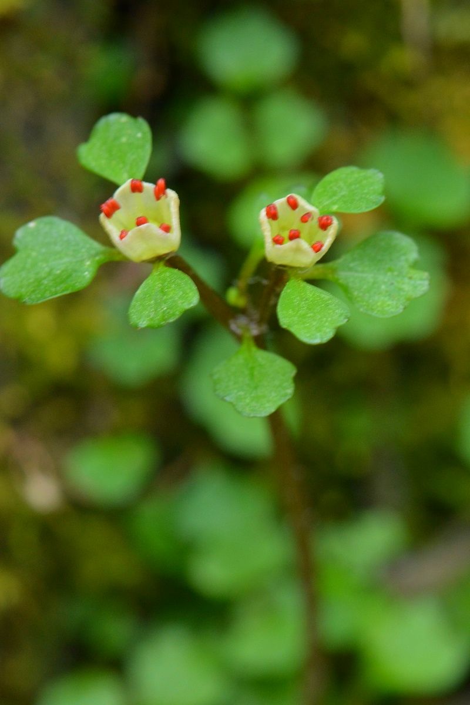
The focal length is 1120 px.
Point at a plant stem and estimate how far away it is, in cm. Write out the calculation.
Location: (282, 462)
Edge pixels: (180, 258), (321, 702)
Size in pixels = √((321 - 180)² + (702 - 258)²) = 466 px
Actual size ≈ 3.1 cm
Distance = focal length · actual size / size in pixels = 1120 · 3.1 / 466 = 7.5 cm
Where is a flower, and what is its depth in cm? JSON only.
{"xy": [142, 219], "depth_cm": 6.1}
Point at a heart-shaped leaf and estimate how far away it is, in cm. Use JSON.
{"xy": [380, 274], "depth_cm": 6.5}
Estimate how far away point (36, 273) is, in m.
0.063
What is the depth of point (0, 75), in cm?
10.6
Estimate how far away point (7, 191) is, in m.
0.108
